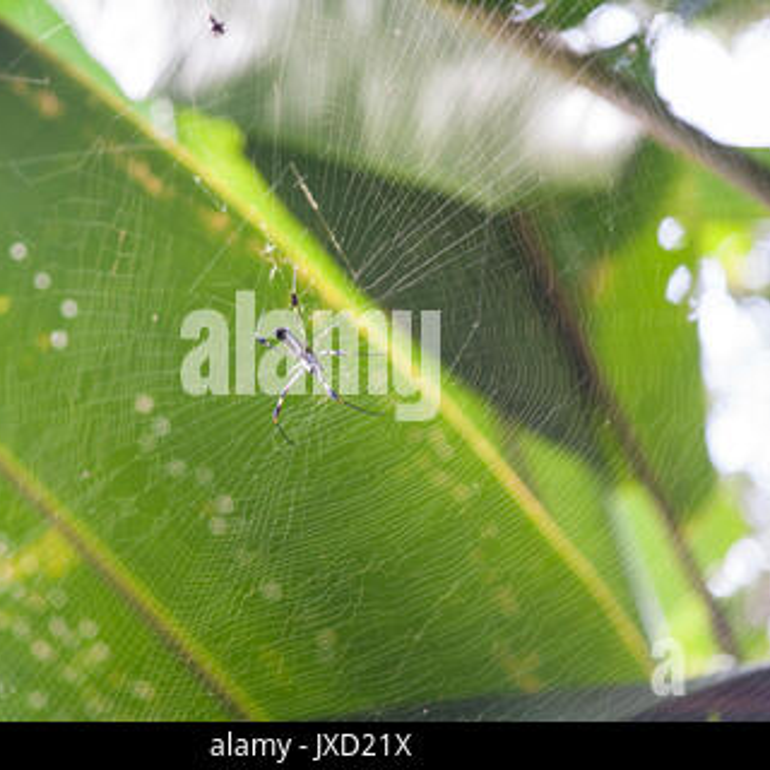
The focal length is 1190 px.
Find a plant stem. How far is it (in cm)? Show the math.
Position in the image: (617, 419)
Edge pixels: (516, 212), (737, 655)
Apparent span = √((737 - 516)² + (655 - 212)²) = 495 px
Physical span ≈ 35.0 cm
Distance from the camera = focal length · physical span / apparent span = 1190 · 35.0 / 495 = 84.1 cm
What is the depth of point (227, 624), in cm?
85.3
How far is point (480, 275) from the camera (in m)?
0.86
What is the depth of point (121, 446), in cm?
83.8
